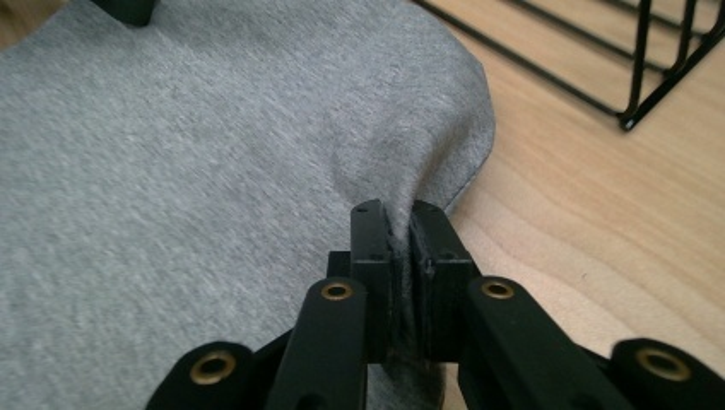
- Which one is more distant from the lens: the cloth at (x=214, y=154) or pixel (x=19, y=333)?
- The farther one is the cloth at (x=214, y=154).
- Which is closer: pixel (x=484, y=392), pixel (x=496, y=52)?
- Looks like pixel (x=484, y=392).
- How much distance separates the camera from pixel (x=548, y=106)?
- Somewhere near 15.4 centimetres.
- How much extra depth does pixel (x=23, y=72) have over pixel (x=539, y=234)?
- Pixel (x=23, y=72) is farther by 5.0 centimetres.
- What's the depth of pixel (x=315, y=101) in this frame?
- Depth: 15.9 centimetres.
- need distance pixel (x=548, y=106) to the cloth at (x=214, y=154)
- 13.8 centimetres or so.
